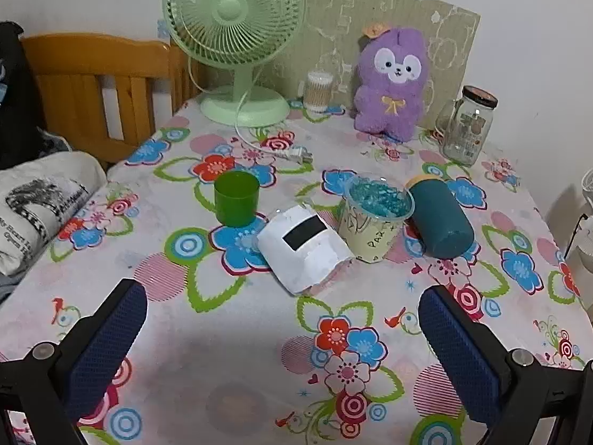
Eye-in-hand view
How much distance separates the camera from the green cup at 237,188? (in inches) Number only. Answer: 15.4
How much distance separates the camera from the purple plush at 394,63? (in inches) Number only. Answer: 21.8
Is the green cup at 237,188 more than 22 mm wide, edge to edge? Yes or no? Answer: Yes
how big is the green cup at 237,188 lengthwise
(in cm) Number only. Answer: 6.8
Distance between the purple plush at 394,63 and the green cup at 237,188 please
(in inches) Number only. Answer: 15.3
